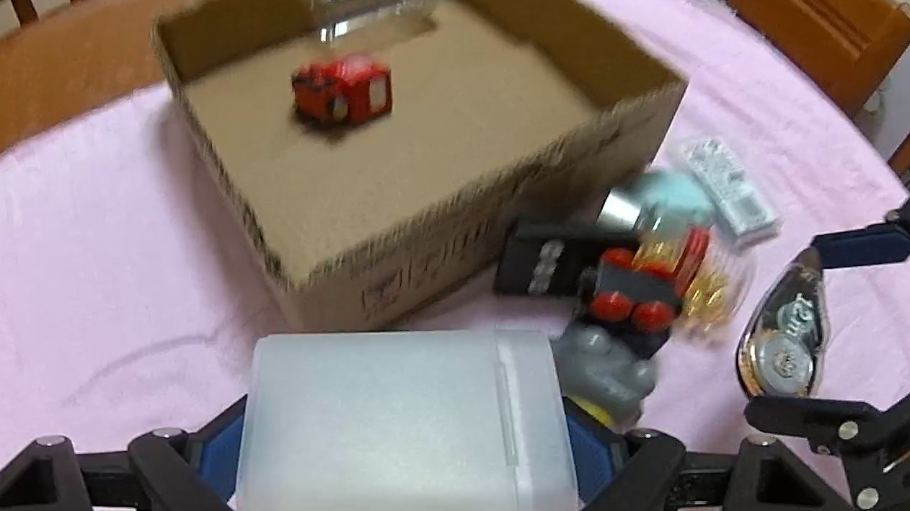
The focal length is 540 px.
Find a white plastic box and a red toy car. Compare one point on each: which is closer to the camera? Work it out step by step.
White plastic box: pixel (376, 441), depth ≈ 11.3 cm
Red toy car: pixel (348, 90), depth ≈ 29.6 cm
Compare the depths: 11.3 < 29.6
Answer: white plastic box
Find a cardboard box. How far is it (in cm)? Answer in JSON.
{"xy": [524, 103], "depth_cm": 33.4}
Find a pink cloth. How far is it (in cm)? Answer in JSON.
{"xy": [120, 308], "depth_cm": 26.9}
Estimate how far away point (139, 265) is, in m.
0.284
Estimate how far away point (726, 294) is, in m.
0.265
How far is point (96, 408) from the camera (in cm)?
23.9
